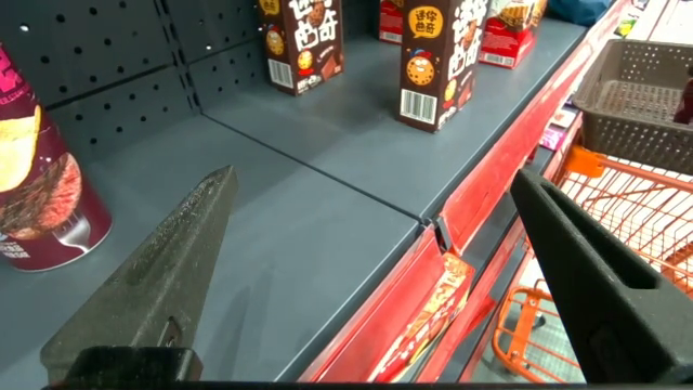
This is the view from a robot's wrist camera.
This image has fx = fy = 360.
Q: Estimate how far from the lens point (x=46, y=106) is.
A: 29 cm or so.
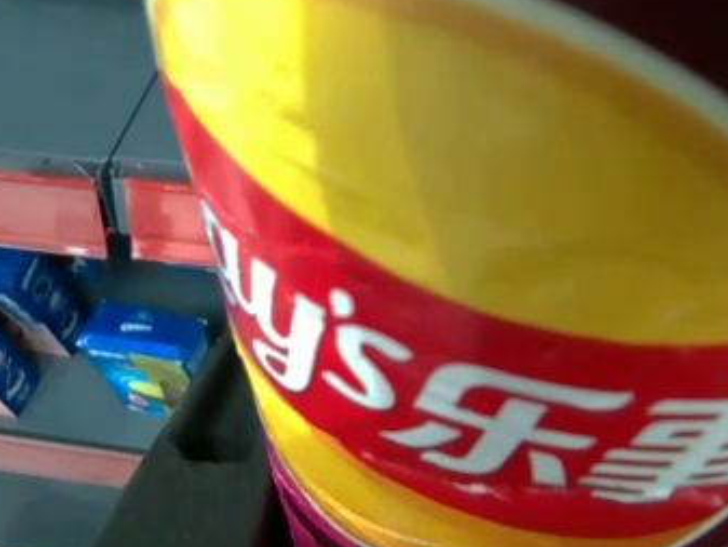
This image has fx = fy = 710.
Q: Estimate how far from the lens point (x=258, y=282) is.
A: 6 cm or so.
